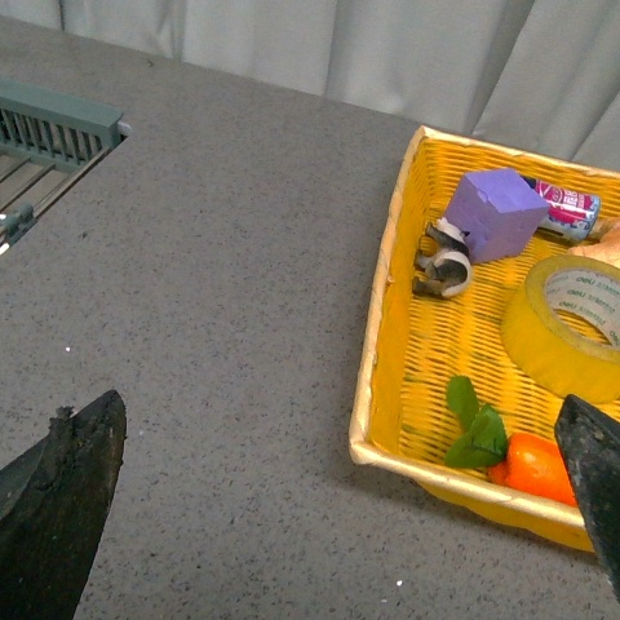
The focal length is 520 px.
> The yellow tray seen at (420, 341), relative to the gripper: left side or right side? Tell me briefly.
Right, as far as I can tell.
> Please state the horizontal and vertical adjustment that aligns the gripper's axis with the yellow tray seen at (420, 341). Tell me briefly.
It's 93 millimeters right and 152 millimeters down.
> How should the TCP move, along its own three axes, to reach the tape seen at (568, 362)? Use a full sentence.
The gripper should go 191 millimeters right, 144 millimeters down and 222 millimeters forward.
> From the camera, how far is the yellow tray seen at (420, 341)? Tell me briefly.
It's roughly 405 millimeters from the lens.
